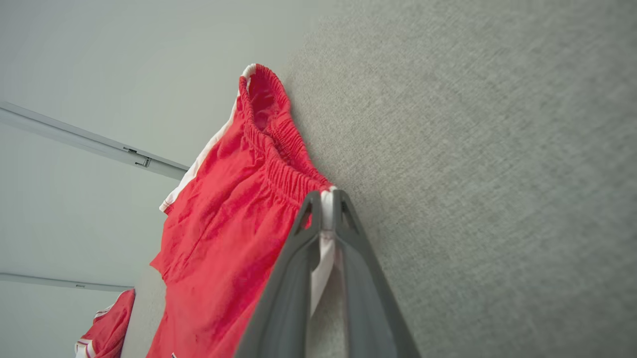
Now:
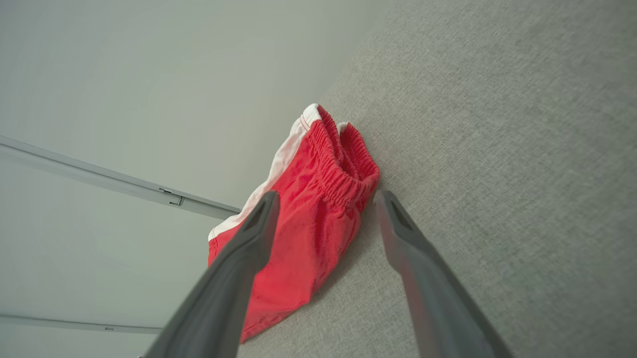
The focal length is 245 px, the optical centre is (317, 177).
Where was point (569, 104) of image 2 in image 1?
[458, 71]
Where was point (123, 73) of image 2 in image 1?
[78, 20]
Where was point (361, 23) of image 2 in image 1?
out of view
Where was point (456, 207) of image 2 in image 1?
[347, 173]
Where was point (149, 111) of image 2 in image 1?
[108, 63]
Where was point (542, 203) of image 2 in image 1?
[412, 172]
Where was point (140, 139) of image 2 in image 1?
[100, 94]
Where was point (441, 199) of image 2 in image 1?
[338, 165]
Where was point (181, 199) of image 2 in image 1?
[147, 160]
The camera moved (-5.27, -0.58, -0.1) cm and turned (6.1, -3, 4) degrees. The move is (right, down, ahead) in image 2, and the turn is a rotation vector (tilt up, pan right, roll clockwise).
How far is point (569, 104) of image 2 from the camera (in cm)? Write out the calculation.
Same point in image 1: (458, 71)
Lens distortion: too large to triangulate
Depth by eye ≈ 11.0 cm
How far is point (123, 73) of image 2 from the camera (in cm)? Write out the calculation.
Same point in image 1: (78, 20)
Lens distortion: too large to triangulate
Depth by eye ≈ 51.2 cm
